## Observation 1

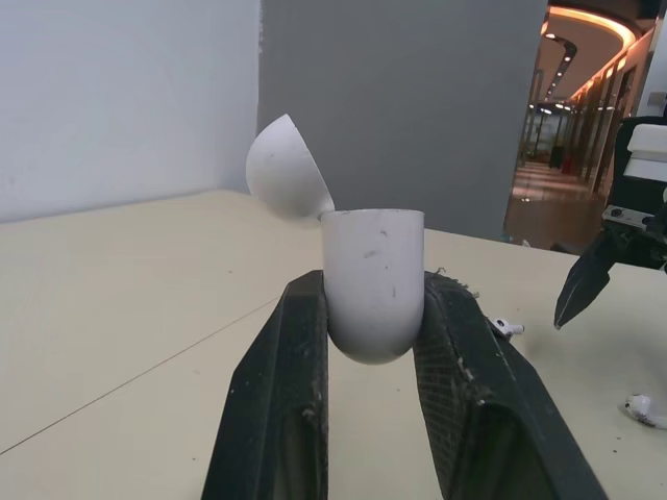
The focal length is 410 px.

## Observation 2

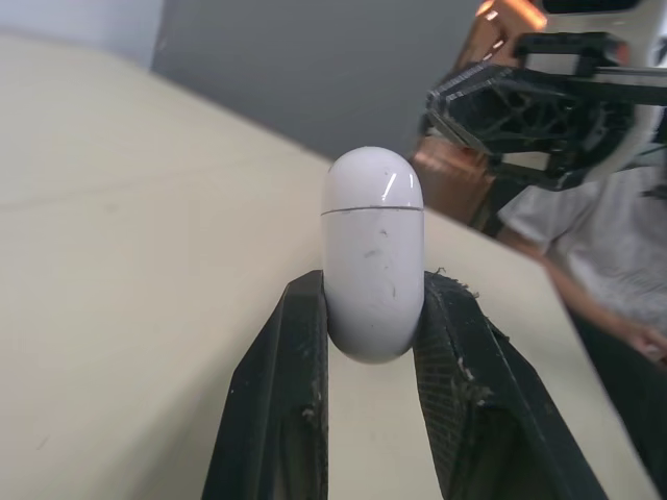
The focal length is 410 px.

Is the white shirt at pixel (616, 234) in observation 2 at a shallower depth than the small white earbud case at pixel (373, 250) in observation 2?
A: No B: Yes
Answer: A: No
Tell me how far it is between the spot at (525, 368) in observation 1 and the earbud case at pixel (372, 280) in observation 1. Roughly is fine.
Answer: 3 cm
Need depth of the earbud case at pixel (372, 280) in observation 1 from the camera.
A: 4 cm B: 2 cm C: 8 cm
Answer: C: 8 cm
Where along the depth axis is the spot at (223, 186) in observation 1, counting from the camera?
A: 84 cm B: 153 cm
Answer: A: 84 cm
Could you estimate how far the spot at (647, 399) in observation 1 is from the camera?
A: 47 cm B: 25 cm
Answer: B: 25 cm
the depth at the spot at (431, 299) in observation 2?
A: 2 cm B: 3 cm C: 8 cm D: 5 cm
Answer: C: 8 cm
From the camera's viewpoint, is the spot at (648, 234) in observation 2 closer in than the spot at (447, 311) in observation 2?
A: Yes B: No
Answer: B: No
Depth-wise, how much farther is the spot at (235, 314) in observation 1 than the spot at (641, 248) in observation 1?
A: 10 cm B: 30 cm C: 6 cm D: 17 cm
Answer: A: 10 cm
